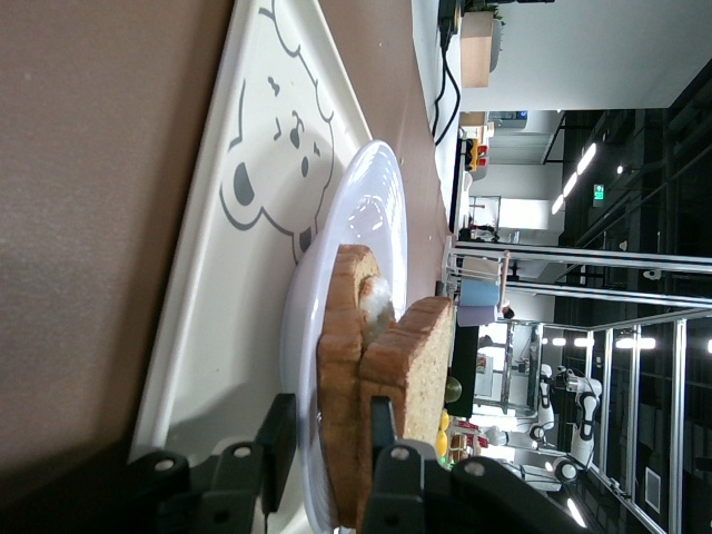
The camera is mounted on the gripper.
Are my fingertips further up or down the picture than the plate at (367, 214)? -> down
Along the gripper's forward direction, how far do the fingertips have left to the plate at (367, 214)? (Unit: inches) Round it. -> roughly 5 in
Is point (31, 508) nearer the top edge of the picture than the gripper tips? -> no
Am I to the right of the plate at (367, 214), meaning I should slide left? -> no
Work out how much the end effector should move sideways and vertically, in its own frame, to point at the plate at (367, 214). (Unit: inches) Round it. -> 1 in right / 4 in up
